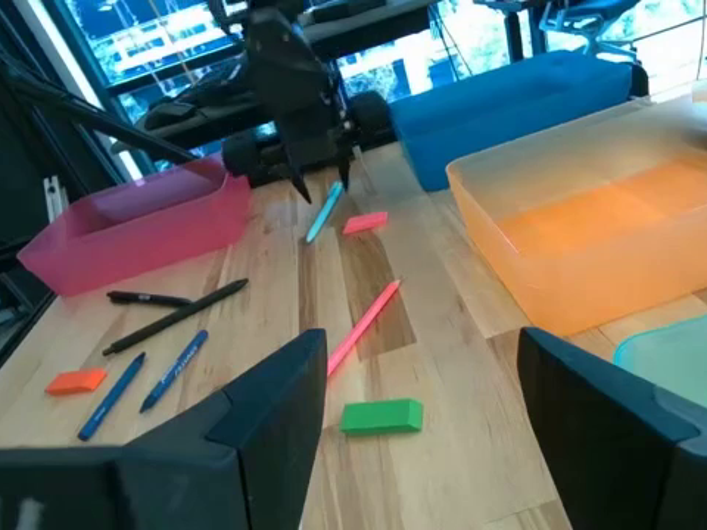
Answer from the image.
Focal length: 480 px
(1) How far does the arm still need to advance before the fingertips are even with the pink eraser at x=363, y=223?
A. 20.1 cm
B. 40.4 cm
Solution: B
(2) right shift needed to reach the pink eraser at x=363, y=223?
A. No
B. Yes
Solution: A
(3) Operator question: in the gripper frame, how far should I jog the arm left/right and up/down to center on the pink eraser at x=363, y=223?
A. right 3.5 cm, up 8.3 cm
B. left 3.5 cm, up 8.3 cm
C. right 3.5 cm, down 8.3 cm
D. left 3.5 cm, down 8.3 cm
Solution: D
